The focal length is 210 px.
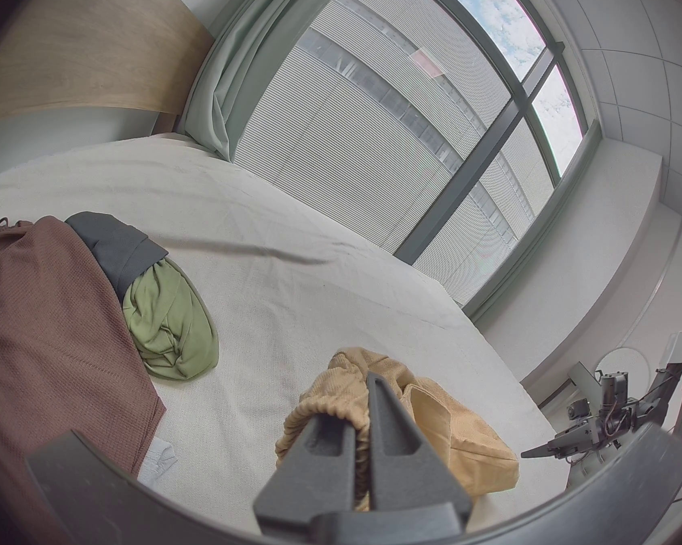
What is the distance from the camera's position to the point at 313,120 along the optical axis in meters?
0.94

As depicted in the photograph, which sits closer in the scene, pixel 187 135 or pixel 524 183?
pixel 187 135

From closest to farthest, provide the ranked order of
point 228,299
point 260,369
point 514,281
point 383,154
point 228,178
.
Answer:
point 260,369
point 228,299
point 228,178
point 383,154
point 514,281

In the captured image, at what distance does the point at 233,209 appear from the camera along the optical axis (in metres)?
0.53

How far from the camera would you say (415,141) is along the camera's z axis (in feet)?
3.66

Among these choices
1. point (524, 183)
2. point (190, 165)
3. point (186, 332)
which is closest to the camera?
point (186, 332)

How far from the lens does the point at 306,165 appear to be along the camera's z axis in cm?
106.2

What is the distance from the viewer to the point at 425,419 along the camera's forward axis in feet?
0.39

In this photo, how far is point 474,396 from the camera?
45.5 centimetres

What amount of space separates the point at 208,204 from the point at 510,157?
1930 millimetres

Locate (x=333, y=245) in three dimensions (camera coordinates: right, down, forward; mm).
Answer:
(-27, -102, 789)

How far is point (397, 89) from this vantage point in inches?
36.18

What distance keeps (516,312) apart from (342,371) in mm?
2200

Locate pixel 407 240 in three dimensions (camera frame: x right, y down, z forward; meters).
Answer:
(0.486, -0.235, 1.492)

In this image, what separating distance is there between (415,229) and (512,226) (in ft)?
3.41

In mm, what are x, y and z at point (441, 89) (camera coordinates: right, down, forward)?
(608, -1144, 944)

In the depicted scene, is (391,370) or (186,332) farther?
(186,332)

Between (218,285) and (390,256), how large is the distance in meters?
1.11

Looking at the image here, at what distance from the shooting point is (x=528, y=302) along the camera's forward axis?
1.47 meters

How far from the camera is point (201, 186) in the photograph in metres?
0.51

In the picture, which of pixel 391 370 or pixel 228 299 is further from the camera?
pixel 228 299

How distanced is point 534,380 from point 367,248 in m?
2.04

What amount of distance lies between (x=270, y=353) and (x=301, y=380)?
2.20 inches
